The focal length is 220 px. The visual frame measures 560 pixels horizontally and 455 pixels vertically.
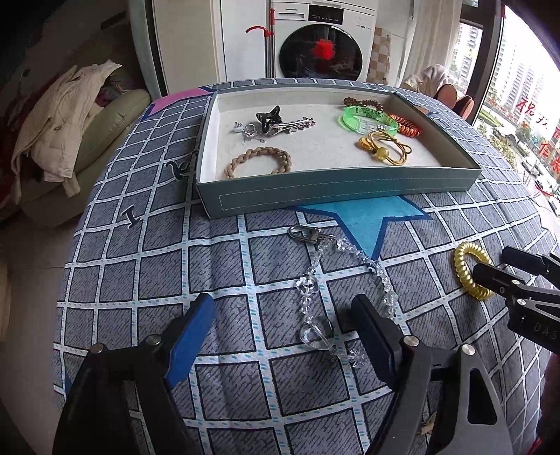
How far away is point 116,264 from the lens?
138mm

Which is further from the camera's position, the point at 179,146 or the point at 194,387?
the point at 179,146

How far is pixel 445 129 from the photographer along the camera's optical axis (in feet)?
0.965

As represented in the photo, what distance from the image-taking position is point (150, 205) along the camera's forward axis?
0.171m

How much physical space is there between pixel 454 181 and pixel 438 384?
19.3cm

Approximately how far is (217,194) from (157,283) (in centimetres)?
7.5

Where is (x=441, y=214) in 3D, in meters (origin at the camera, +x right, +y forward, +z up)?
(0.151, 0.164, 0.024)

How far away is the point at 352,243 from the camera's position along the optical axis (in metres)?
0.147

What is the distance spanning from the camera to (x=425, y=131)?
236 mm

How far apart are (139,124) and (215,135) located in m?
0.206

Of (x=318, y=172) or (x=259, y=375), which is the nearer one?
(x=259, y=375)

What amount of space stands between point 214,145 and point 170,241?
11.1cm

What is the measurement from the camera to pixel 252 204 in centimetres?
15.2

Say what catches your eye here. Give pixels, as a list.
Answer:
- crystal chain (315, 290)

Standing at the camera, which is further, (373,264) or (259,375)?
(373,264)

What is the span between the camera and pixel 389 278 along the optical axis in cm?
13.2

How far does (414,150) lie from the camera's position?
22.3 cm

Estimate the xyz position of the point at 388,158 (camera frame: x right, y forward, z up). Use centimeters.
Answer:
(11.0, 19.4, 8.4)
